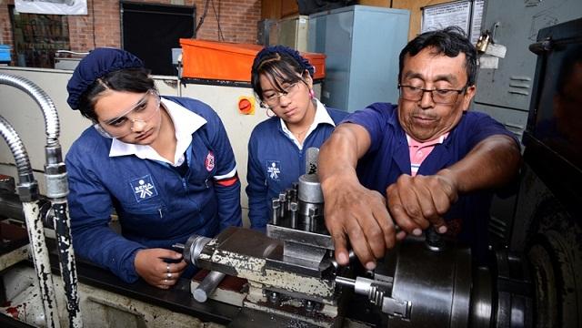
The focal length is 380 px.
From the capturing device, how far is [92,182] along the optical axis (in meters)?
1.16

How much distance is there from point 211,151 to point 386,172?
0.63 m

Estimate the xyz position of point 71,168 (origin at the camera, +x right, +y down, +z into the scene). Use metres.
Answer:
(-0.65, 0.01, 1.14)

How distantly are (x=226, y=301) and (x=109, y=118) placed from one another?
0.59 meters

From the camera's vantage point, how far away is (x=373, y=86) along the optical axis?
2.80 meters

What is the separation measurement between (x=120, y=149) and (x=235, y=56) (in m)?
1.18

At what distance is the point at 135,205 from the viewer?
1.22m

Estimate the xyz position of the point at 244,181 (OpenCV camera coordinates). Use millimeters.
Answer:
(-311, 118, 2543)

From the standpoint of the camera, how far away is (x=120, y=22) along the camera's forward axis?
18.6 feet

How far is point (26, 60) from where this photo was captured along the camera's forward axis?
549 cm

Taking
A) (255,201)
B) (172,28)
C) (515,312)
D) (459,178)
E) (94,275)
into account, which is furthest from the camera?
(172,28)

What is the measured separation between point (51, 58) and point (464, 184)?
251 inches

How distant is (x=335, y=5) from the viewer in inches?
126

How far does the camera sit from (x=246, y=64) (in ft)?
7.16

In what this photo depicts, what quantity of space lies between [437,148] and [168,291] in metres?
0.82

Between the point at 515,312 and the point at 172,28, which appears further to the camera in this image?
the point at 172,28

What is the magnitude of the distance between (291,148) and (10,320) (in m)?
1.00

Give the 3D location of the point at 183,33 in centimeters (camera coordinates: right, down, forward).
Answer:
(-165, -200, 589)

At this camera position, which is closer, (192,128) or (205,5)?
(192,128)

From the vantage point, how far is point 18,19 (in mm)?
5383

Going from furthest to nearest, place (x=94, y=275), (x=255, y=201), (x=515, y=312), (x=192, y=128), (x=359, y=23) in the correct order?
(x=359, y=23)
(x=255, y=201)
(x=192, y=128)
(x=94, y=275)
(x=515, y=312)

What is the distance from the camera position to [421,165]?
110 centimetres

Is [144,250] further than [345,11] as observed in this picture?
No
